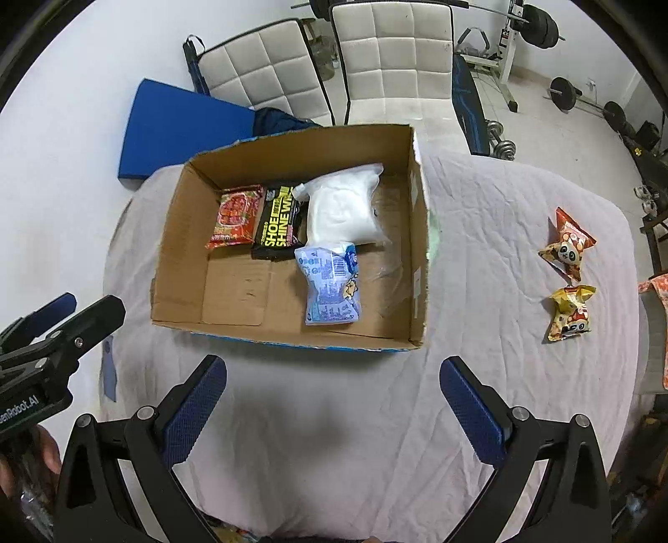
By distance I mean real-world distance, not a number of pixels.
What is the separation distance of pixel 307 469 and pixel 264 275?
292 mm

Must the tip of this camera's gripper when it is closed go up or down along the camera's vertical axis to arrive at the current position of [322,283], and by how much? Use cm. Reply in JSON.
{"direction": "up", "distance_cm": 3.7}

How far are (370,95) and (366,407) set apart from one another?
3.240 ft

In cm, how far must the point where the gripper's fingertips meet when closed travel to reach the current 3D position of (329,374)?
20.8

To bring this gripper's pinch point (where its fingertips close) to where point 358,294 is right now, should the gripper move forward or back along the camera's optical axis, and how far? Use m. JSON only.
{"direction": "forward", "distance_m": 0.191}

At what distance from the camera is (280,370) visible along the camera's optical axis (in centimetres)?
33.6

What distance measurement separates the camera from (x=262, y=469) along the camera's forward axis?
307mm

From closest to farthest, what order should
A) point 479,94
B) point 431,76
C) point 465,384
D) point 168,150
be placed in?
1. point 465,384
2. point 168,150
3. point 431,76
4. point 479,94

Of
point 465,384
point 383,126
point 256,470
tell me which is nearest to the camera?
point 465,384

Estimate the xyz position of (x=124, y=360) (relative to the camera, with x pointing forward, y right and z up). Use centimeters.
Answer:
(39.7, -43.6, -16.0)

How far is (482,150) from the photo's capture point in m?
0.994

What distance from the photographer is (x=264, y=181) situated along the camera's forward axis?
0.389m

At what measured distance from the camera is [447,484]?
24.9 cm

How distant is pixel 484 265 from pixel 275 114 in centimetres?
80.8

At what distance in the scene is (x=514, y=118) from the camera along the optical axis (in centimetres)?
108.5

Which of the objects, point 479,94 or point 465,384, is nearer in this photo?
point 465,384

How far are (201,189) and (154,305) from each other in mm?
203

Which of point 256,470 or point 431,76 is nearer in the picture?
point 256,470

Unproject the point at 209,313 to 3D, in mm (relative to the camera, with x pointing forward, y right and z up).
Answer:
(378, -194, -45)

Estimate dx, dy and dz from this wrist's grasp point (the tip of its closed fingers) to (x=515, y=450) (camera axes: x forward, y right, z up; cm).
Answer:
(-8.1, 5.2, -1.1)

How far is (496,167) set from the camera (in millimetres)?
323

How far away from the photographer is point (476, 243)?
31.7cm

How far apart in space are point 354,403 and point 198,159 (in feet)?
1.357

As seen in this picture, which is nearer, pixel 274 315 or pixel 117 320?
pixel 117 320

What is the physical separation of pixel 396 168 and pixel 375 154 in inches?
1.69

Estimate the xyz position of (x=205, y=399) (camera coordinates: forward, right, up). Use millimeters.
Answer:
(85, -49, -45)

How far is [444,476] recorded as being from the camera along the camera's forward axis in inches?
9.98
